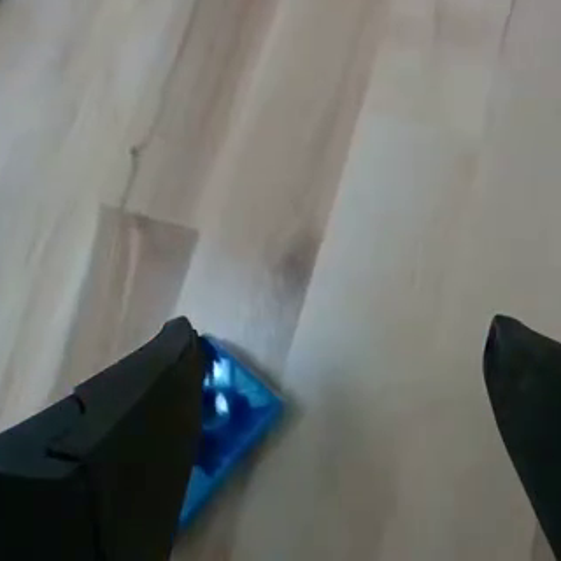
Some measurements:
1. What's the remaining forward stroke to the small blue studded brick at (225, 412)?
The small blue studded brick at (225, 412) is 4.6 cm ahead.
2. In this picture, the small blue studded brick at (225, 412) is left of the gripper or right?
Looks like left.
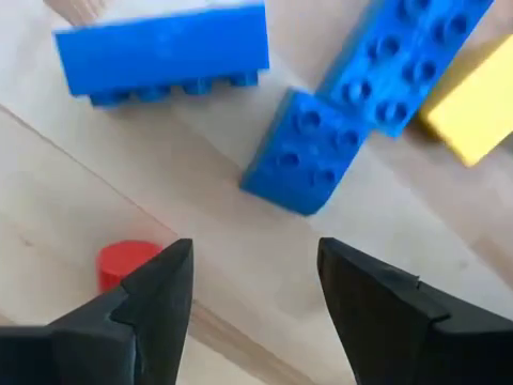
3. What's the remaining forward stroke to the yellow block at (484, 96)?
The yellow block at (484, 96) is 3.5 cm ahead.
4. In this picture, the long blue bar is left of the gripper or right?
Looks like left.
